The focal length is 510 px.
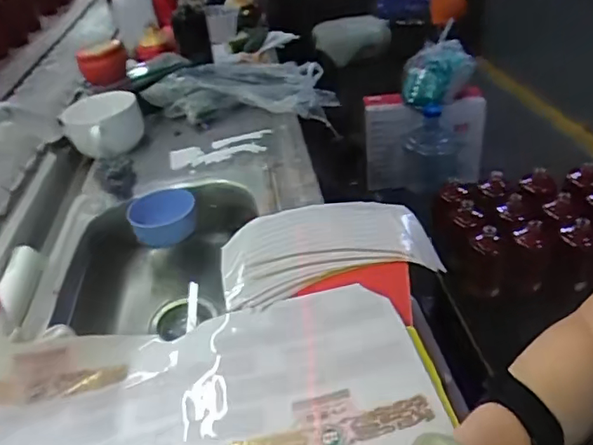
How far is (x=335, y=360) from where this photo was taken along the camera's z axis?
52.0 centimetres

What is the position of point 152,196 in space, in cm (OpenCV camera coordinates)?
(-25.3, -4.6, 88.5)

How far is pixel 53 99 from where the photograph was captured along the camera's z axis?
1.412 metres

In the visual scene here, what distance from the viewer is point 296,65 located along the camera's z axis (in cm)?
114.5

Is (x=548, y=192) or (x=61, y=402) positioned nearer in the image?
(x=61, y=402)

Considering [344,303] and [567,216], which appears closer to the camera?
[344,303]

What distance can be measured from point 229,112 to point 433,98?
3.995 feet

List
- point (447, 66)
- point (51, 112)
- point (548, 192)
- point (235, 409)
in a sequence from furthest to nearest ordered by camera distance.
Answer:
1. point (447, 66)
2. point (51, 112)
3. point (548, 192)
4. point (235, 409)

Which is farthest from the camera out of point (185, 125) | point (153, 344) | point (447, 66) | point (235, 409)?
point (447, 66)

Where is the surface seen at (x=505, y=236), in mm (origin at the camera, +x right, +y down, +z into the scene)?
(432, 30, 1045)

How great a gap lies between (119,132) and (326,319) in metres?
0.677

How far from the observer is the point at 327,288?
0.617 m

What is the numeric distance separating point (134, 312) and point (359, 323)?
614mm

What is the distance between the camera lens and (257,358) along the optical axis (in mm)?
536

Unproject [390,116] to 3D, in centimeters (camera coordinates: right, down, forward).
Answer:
(37.8, -43.0, 204.5)

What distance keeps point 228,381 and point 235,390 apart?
0.048ft

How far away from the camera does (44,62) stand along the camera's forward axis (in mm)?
1378

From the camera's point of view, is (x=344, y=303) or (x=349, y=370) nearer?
(x=349, y=370)

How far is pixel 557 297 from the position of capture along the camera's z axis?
106.8 centimetres

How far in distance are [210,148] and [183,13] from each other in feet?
1.211

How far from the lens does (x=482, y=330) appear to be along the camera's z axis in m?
1.077

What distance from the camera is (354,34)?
8.910ft

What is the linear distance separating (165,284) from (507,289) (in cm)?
69.7
